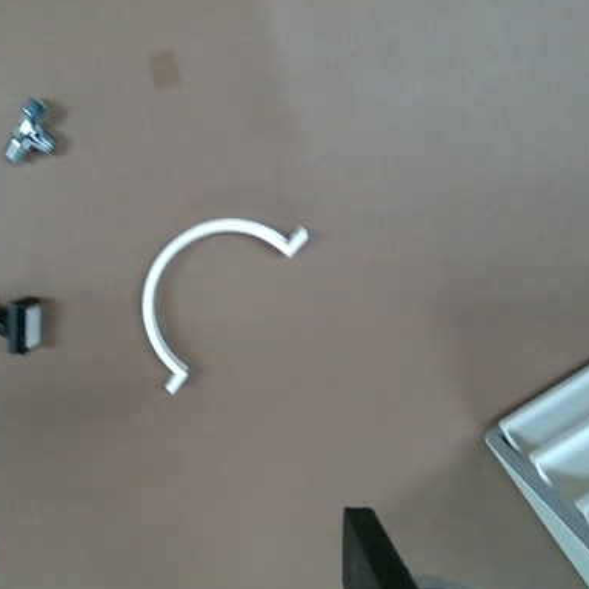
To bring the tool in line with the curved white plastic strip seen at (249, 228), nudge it right.
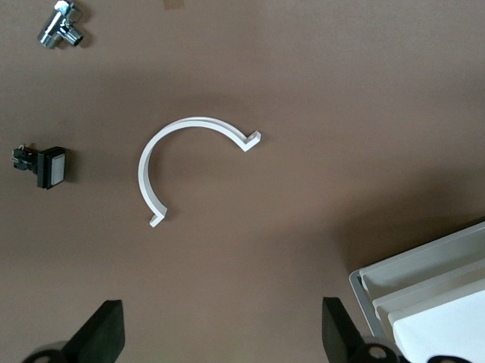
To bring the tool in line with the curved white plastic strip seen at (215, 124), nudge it left.
